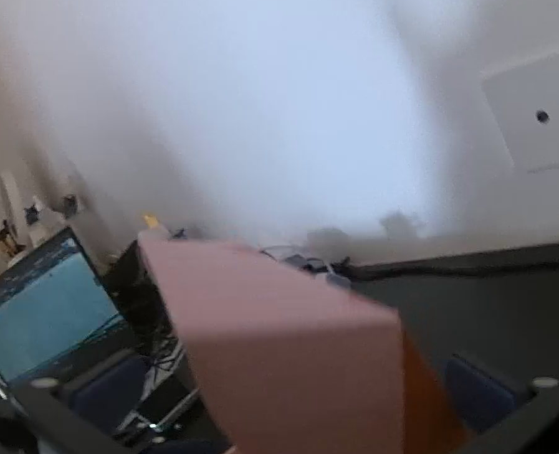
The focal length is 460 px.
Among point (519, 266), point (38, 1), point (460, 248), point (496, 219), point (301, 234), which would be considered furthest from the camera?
point (38, 1)

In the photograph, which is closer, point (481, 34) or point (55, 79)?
point (481, 34)

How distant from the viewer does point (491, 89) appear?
34.7 centimetres

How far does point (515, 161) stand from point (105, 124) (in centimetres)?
68.9

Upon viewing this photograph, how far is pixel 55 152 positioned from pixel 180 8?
658mm

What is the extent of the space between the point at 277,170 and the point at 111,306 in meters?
0.373

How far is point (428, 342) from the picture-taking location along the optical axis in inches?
14.25

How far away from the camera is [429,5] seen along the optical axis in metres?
0.342

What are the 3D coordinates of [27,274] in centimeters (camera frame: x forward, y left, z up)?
(71.6, 44.0, -8.0)

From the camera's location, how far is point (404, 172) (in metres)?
0.463

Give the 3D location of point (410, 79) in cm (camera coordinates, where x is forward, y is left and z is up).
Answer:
(39.6, -11.9, 13.6)

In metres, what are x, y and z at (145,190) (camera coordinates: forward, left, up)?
(0.834, 0.249, 0.068)

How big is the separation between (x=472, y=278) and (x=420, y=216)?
4.04 inches

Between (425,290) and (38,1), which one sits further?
(38,1)

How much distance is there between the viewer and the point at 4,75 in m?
0.984

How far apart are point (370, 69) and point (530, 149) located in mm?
167

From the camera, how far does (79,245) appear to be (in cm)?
70.9

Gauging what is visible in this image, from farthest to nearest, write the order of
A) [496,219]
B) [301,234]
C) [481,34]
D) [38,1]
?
[38,1] → [301,234] → [496,219] → [481,34]

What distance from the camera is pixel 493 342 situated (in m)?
0.313

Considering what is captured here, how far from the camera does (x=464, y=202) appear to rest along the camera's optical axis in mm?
432

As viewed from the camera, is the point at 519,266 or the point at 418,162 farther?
the point at 418,162

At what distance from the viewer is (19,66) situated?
2.966ft

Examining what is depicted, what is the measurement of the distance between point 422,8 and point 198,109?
1.154ft
